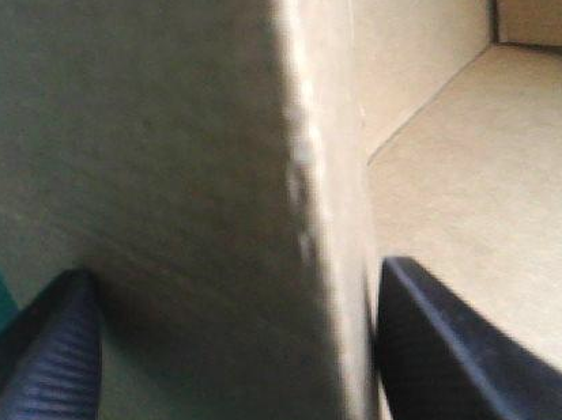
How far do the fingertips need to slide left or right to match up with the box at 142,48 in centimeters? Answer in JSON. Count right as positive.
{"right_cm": -1.2}
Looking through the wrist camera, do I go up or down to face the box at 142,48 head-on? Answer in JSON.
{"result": "up"}
